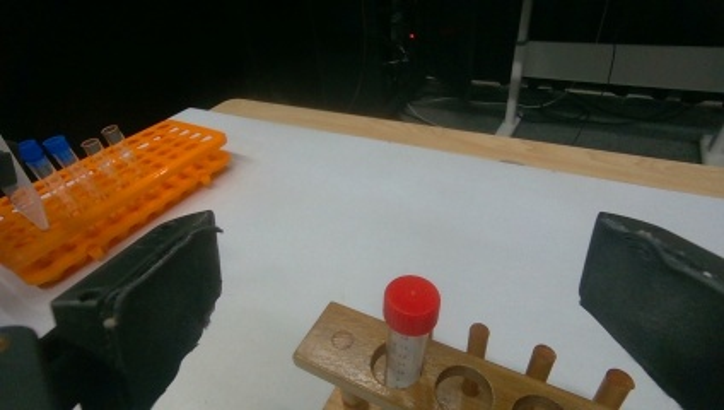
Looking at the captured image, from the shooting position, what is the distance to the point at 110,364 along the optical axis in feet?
0.187

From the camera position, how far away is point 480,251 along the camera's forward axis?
323 mm

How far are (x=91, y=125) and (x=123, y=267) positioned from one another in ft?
4.339

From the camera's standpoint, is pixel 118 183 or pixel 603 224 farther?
pixel 118 183

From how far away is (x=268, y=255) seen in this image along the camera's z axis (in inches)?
13.62

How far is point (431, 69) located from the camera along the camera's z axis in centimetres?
211.5

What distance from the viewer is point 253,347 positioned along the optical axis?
271 millimetres

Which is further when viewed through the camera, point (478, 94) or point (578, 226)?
point (478, 94)

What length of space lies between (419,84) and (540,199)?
1920 millimetres

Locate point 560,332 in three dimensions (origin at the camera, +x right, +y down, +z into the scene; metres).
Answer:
(0.140, 0.088, 0.256)

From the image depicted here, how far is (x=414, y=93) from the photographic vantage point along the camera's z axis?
2.104m

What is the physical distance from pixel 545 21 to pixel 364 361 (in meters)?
1.902

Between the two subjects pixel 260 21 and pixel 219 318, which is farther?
pixel 260 21

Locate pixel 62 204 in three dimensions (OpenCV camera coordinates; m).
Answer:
(-0.290, -0.001, 0.357)

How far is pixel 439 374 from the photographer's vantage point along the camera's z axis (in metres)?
0.156

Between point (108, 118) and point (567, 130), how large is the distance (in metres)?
1.781

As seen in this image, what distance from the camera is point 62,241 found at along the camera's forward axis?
328 mm

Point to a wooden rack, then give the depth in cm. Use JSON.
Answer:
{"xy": [444, 366], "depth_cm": 15.8}
